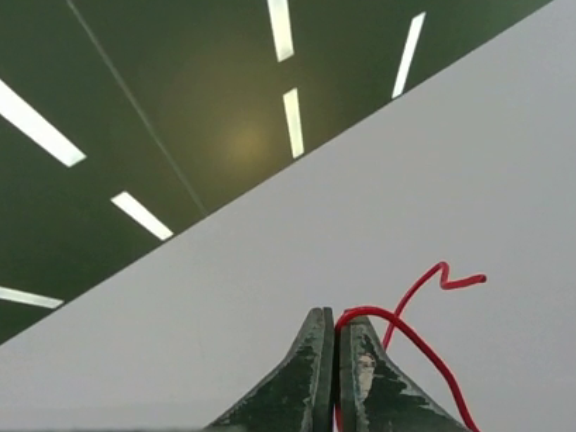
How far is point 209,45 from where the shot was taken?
7.937 ft

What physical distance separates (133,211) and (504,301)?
104.73 inches

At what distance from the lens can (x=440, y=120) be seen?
0.76 metres

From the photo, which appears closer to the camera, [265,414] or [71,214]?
[265,414]

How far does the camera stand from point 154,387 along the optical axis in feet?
2.34

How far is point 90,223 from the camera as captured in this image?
303.5 cm

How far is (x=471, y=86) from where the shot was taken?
762 mm

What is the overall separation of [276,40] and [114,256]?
61.68 inches

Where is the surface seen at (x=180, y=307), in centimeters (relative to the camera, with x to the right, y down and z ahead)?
(-12.4, 10.9, 73.1)

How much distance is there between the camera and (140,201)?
3.12 m

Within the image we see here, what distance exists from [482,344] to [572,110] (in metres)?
0.32

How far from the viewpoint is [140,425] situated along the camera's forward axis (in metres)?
0.71

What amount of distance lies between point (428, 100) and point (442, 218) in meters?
0.15

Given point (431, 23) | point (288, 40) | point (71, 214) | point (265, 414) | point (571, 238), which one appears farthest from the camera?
point (431, 23)

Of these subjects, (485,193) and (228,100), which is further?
(228,100)

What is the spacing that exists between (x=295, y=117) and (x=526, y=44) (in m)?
2.56

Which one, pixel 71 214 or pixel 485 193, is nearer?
pixel 485 193

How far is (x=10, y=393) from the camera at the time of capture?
0.73 metres

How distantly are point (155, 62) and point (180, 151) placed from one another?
671mm

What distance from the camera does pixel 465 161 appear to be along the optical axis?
0.74 m

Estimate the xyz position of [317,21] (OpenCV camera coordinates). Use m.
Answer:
(0.135, -0.842, 2.679)

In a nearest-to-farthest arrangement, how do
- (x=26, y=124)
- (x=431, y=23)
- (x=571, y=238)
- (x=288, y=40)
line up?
1. (x=571, y=238)
2. (x=26, y=124)
3. (x=288, y=40)
4. (x=431, y=23)

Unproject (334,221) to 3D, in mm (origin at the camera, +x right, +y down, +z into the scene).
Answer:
(58, 7, 739)
